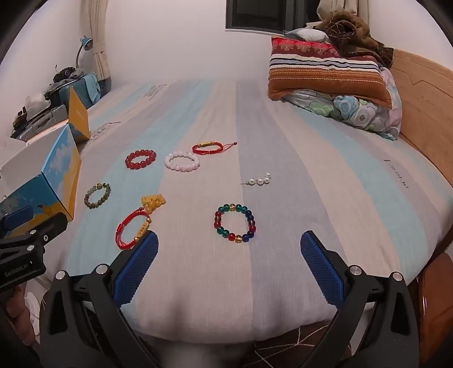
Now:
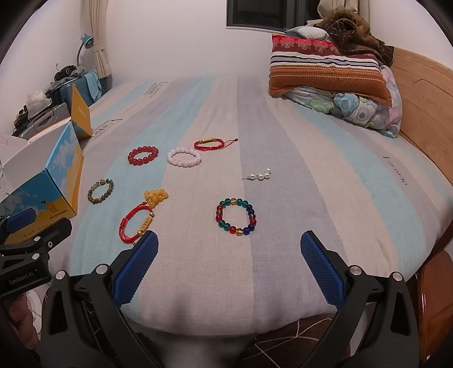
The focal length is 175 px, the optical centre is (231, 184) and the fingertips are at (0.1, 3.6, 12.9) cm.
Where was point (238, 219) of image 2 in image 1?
[236, 226]
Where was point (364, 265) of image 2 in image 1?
[364, 267]
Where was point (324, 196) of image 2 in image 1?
[325, 202]
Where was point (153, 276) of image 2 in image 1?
[150, 284]
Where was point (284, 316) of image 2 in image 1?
[283, 325]
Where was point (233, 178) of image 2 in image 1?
[231, 184]
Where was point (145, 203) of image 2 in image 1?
[142, 209]
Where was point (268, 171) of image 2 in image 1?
[268, 175]
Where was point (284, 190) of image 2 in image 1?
[283, 197]
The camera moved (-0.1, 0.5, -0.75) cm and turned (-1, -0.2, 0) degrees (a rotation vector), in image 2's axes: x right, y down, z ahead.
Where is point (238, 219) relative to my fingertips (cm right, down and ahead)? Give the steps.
Match in image 1: (236, 226)
Lens distortion: small
Corrected for the turn = (236, 226) rotated by (1, 0.2, 0) degrees = (237, 223)
Disparity in y = 223 - 219 = 4 px, too small to triangulate
Estimated depth ≈ 25.4 cm
Right of the camera = (x - centre x) × depth / focal length = (238 - 231) × 25.4 / 175 = 1.0 cm
Down from the camera = (y - centre y) × depth / focal length = (219 - 184) × 25.4 / 175 = 5.1 cm
From the fingertips = (right, down, depth) - fingertips = (1.0, 5.1, 25.4) - (0.1, 3.6, 12.9) = (0.9, 1.5, 12.5) cm
Is that point where the fingertips would close? no
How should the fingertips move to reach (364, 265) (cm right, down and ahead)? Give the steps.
Match in image 1: (364, 267)
Lens distortion: too large to triangulate
Estimated depth ≈ 18.6 cm
Right of the camera ≈ 20.3 cm
Down from the camera ≈ 12.4 cm
From the fingertips = (right, down, depth) - fingertips = (20.3, 12.4, 18.6) - (0.1, 3.6, 12.9) = (20.2, 8.8, 5.7) cm
Is that point where the fingertips would close? no
